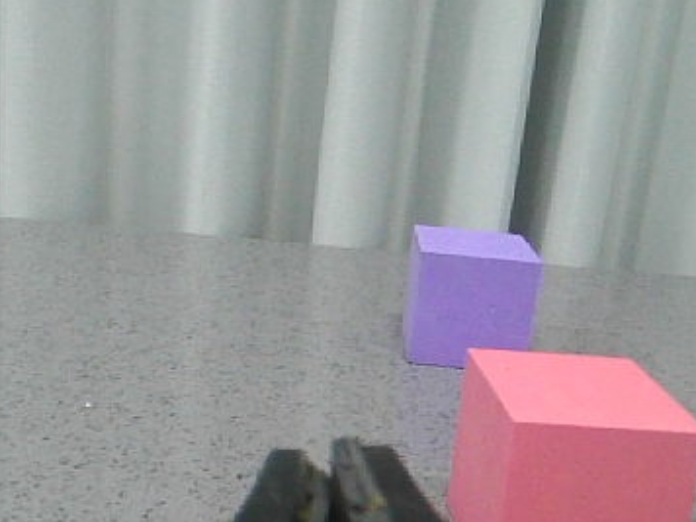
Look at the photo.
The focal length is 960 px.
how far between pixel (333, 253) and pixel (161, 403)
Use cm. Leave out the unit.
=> 29.5
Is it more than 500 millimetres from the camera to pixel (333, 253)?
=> yep
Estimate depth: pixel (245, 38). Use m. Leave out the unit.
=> 0.686
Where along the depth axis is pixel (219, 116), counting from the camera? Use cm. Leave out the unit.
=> 69.0
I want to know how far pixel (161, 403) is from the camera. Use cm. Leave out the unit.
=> 41.0
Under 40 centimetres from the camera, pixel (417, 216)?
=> nope
